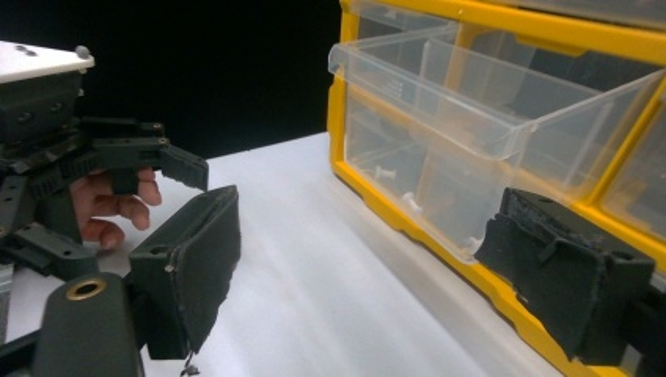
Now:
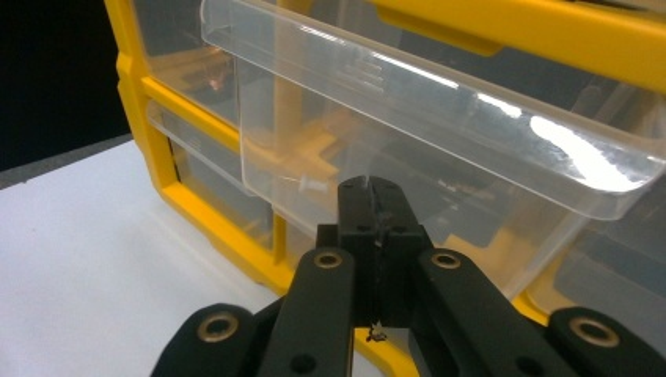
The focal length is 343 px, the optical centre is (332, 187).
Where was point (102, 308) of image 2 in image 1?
[297, 223]
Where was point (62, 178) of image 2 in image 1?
[269, 152]
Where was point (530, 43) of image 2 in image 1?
[597, 48]
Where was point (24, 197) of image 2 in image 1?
[249, 158]
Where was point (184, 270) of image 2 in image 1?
[346, 214]
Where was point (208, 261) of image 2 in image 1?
[361, 212]
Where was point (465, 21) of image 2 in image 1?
[564, 40]
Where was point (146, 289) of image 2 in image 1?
[322, 219]
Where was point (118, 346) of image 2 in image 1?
[307, 244]
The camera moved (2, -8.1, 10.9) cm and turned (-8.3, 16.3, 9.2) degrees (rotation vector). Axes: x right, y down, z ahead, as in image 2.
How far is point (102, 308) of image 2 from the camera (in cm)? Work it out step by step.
Match in image 1: (297, 223)
Lens distortion: small
Corrected for the turn = (297, 223) rotated by (8.3, -16.3, -9.2) degrees = (196, 188)
Disparity in y = 188 − 308 = -120 px
Pixels from centre = 188 − 187 = 1 px
Depth = (focal length × move down − pixels from centre × move ahead) ÷ disparity = (343 × (-8.1) − 1 × 10.9) ÷ (-120) = (-2778.3 − 10.9) ÷ (-120) = -2789.2 ÷ (-120) = 23.2 cm
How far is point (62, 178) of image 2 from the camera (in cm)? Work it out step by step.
Match in image 1: (269, 152)
Lens distortion: small
Corrected for the turn = (269, 152) rotated by (8.3, -16.3, -9.2) degrees = (147, 115)
Disparity in x = 147 − 62 = 85 px
Pixels from centre = 147 − 332 = -185 px
Depth = (focal length × move right − pixels from centre × move ahead) ÷ disparity = (343 × 2 − (-185) × 10.9) ÷ 85 = (686 − (-2016.5)) ÷ 85 = 2702.5 ÷ 85 = 31.8 cm
